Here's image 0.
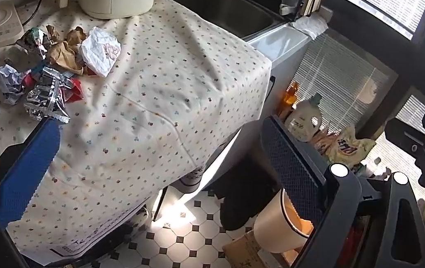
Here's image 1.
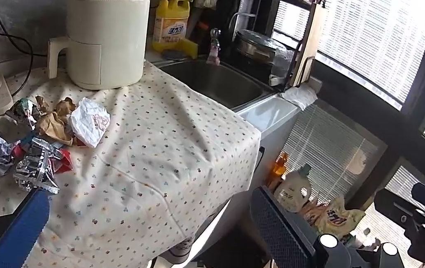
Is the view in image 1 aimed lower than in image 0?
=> No
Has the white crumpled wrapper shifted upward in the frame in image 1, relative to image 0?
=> No
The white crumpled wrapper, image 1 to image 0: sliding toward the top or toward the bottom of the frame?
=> Toward the top
